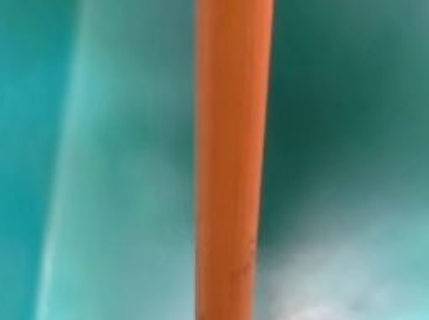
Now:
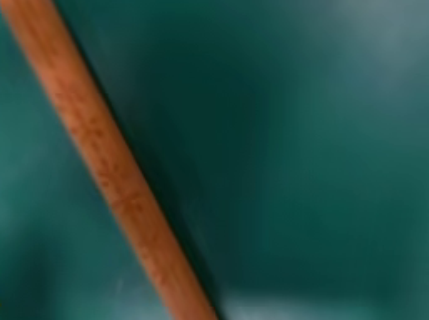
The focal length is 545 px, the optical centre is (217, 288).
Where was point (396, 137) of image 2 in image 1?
out of view
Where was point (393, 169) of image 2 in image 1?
out of view
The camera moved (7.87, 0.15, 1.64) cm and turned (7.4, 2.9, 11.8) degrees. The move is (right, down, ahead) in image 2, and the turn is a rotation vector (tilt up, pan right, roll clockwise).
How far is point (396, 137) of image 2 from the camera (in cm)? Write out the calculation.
In image 1: out of view, so can't triangulate
Estimated depth ~ 8.9 cm
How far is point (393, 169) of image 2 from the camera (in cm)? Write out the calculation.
In image 1: out of view, so can't triangulate
Estimated depth ~ 9.2 cm
